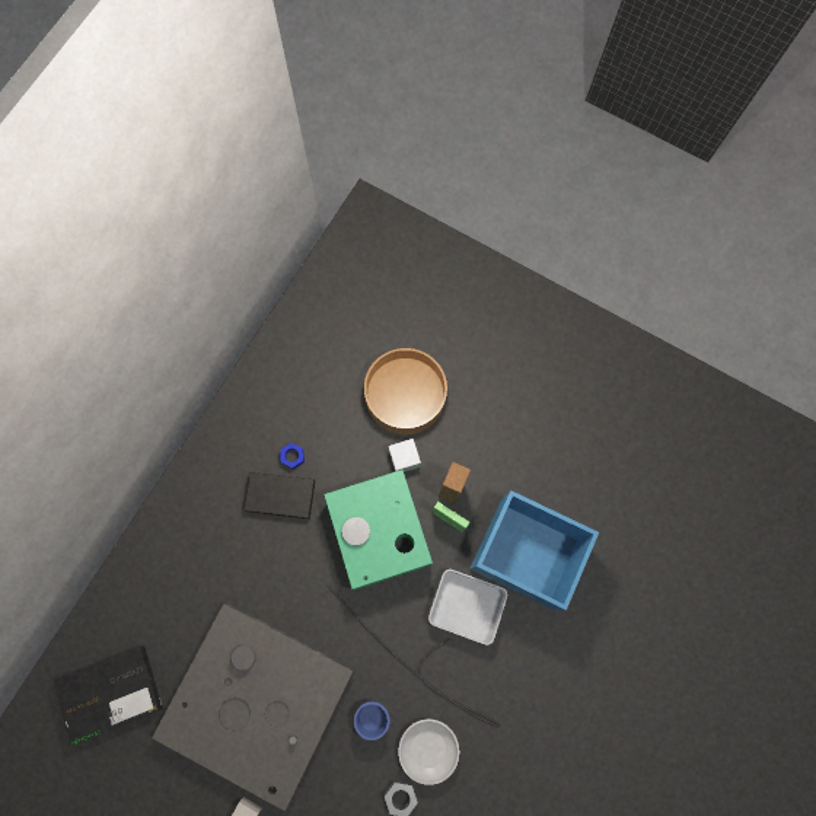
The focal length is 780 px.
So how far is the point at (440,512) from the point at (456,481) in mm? approximately 70 mm
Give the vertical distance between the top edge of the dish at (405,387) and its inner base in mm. approximately 38 mm
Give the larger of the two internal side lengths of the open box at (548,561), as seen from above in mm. approximately 116 mm
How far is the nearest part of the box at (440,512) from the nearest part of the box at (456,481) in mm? approximately 15 mm
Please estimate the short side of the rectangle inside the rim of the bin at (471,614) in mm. approximately 76 mm
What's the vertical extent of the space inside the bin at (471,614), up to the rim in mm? approximately 29 mm
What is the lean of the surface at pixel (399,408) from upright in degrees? approximately 90 deg
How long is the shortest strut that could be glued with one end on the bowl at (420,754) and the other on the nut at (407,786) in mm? approximately 7 mm
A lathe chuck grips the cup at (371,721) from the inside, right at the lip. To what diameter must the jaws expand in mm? approximately 41 mm
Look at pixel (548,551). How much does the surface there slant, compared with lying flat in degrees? approximately 0 deg
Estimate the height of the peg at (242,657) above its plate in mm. approximately 15 mm
